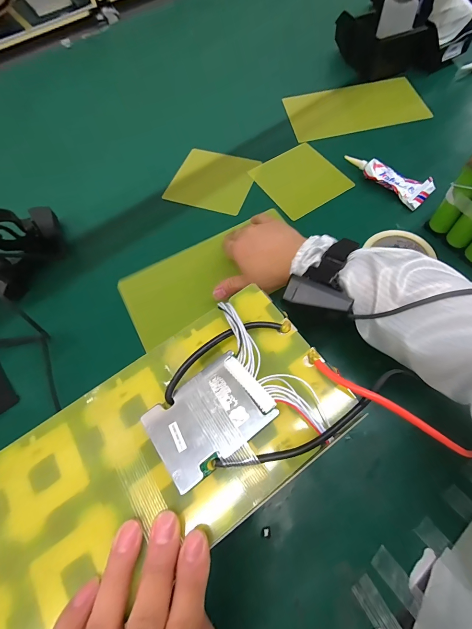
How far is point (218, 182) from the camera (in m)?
0.515
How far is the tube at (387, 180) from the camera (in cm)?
48.3
